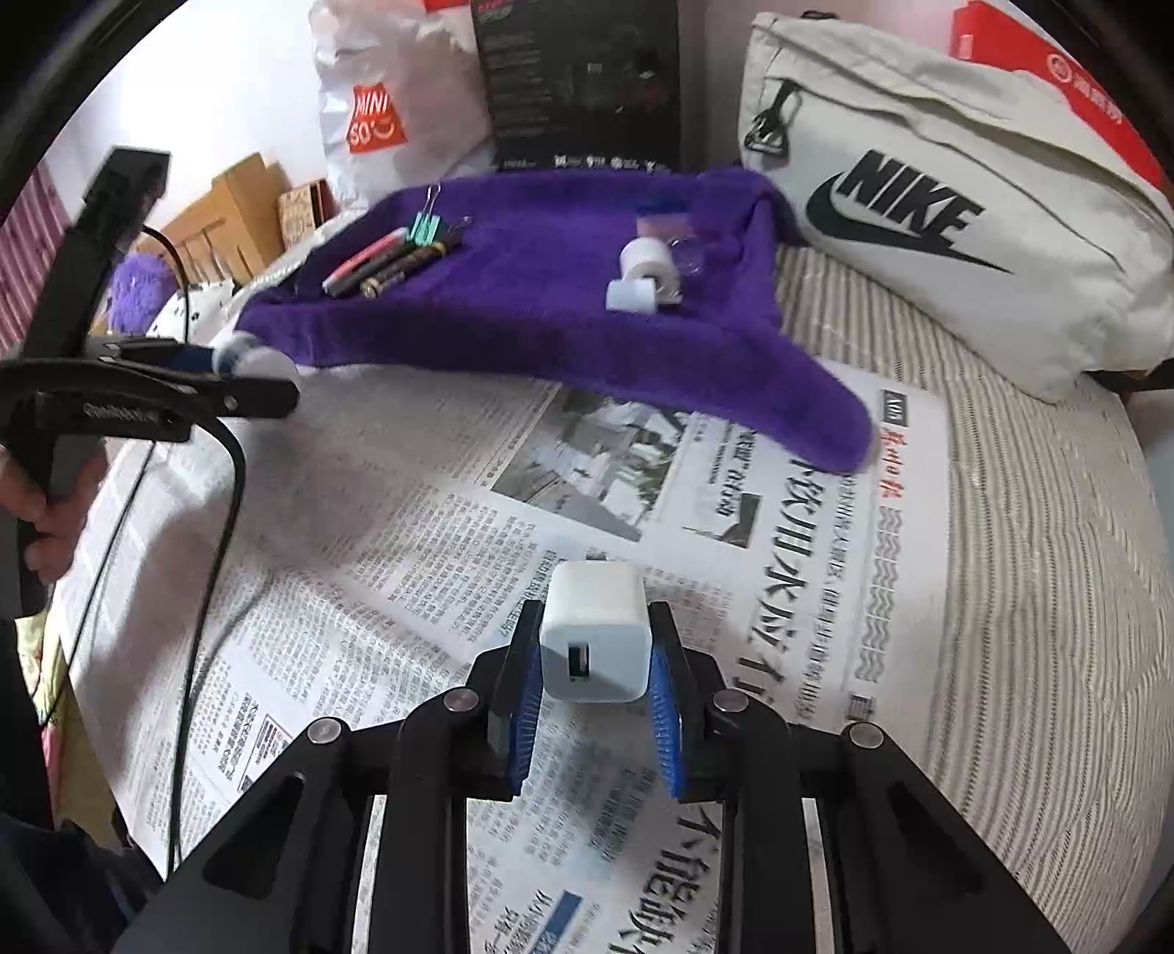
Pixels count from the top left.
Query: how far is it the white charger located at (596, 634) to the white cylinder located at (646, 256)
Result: About 185 mm apart.
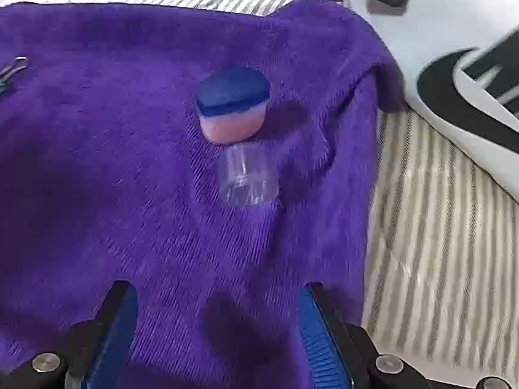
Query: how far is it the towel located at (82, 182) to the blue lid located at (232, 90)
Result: About 90 mm apart.
